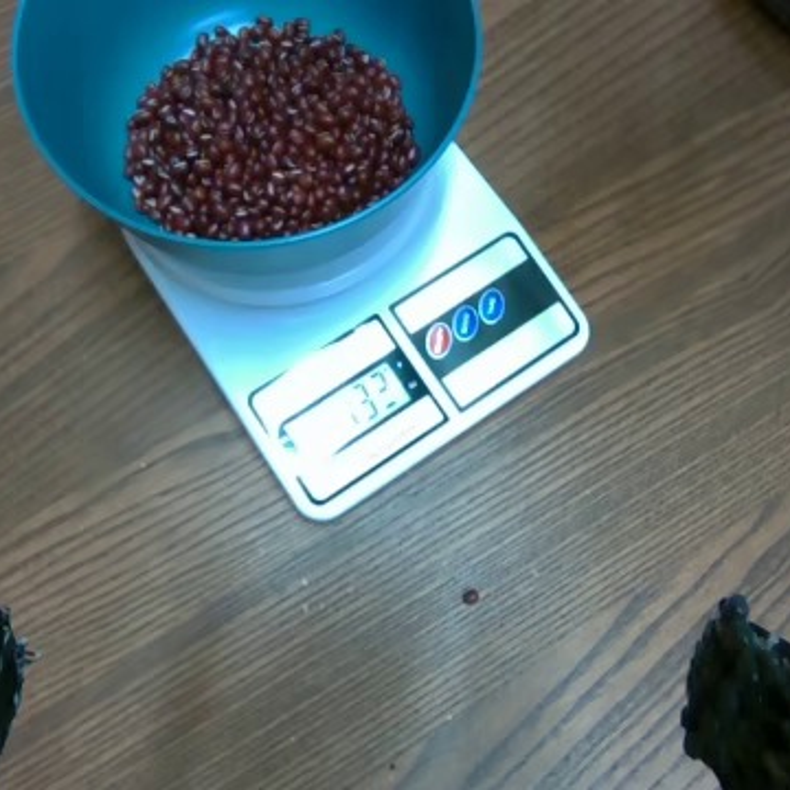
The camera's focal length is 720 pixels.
depth of the white scale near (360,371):
30.7 centimeters
pre-approach gripper alignment for the blue bowl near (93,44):
10.9 centimeters left, then 7.4 centimeters up
the blue bowl forward separation from the gripper tips along the approach axis:
24.5 centimeters
